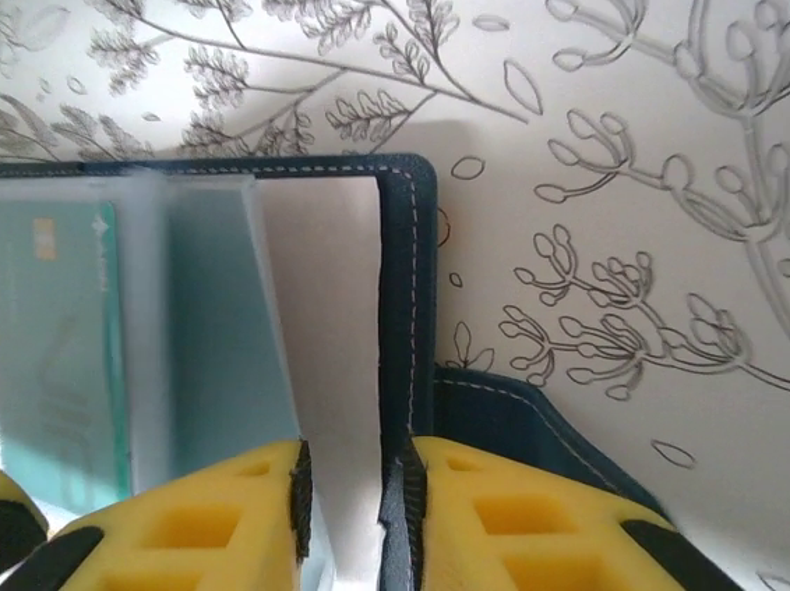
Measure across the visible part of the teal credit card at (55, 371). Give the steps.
Actual span ≈ 8.6 cm
Edge pixels: (44, 203), (64, 509)
Span in pixels = √((64 − 44)² + (509 − 203)²) = 307 px
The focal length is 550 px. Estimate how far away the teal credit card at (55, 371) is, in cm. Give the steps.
Depth = focal length × actual span / span in pixels = 550 × 8.6 / 307 = 15.4 cm
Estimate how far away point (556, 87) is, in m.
0.095
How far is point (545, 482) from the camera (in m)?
0.072
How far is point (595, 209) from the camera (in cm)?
9.4
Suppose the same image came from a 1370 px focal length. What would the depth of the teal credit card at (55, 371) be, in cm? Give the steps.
Depth = focal length × actual span / span in pixels = 1370 × 8.6 / 307 = 38.4 cm
